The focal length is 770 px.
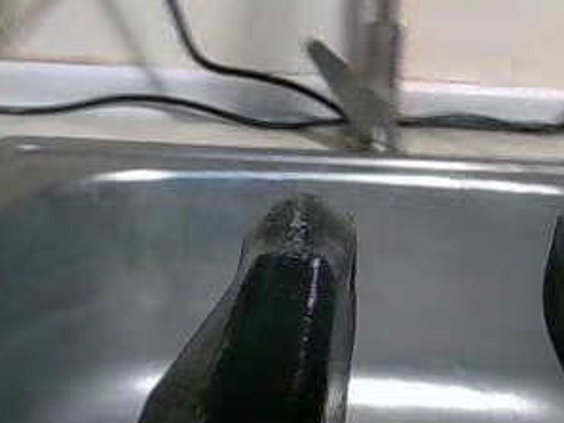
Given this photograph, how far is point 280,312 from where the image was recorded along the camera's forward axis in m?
0.07

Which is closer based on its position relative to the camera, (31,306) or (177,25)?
(31,306)

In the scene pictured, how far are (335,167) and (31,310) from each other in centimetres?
20.4

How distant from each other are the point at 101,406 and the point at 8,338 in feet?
0.27

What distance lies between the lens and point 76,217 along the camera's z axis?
1.614 ft

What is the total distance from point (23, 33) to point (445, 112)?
1.035 ft

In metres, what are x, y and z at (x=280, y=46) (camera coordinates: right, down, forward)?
(-0.002, -0.124, 0.571)

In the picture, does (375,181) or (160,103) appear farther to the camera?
(160,103)

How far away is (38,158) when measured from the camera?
0.51 meters

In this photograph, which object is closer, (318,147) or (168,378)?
(168,378)

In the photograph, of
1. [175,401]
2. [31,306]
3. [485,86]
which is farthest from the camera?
[485,86]

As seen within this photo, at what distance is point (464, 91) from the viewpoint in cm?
56.3

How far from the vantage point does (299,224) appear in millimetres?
88

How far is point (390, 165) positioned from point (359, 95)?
0.179 feet

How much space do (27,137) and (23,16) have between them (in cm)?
10.4

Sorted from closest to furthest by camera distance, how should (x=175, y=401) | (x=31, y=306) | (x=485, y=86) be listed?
1. (x=175, y=401)
2. (x=31, y=306)
3. (x=485, y=86)

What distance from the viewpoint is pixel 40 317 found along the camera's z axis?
49.2cm

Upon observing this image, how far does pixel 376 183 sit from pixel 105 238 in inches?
6.91

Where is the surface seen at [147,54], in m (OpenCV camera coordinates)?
(-0.100, -0.118, 0.584)

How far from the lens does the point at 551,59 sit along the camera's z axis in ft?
1.81

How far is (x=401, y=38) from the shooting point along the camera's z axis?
19.81 inches

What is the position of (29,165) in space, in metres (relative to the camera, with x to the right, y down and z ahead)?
(-0.156, -0.029, 0.500)

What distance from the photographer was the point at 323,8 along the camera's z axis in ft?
1.82
